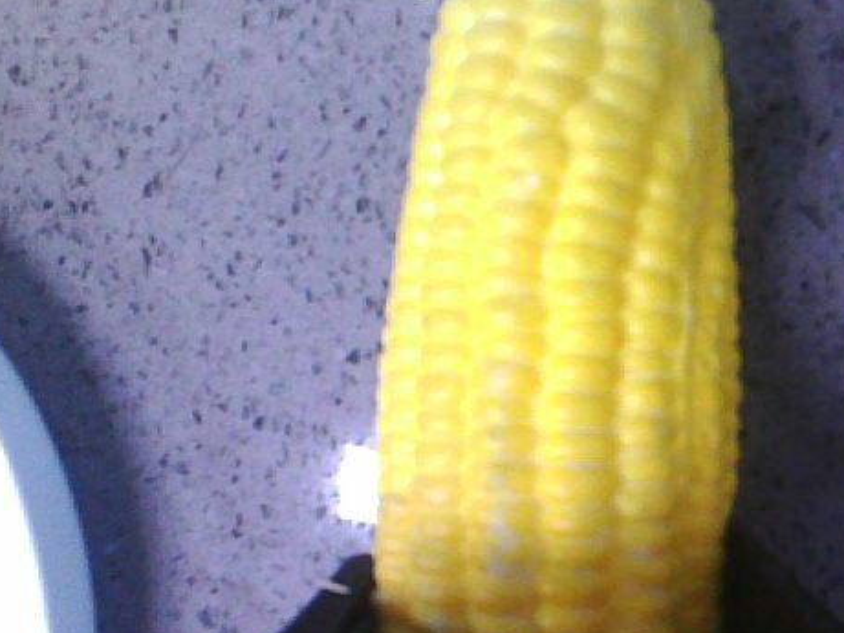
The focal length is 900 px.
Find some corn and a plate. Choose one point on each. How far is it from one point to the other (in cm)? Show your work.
Corn: at (559, 392), depth ≈ 9.7 cm
Plate: at (26, 602), depth ≈ 15.9 cm
Gap across the image ≈ 10.0 cm
Depth gap = 15.9 - 9.7 = 6.2 cm
Total distance = sqrt(gap across the image^2 + depth gap^2) = sqrt(10.0^2 + 6.2^2) = 11.8 cm
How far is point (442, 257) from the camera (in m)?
0.103
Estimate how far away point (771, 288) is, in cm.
13.8
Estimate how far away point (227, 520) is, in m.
0.167
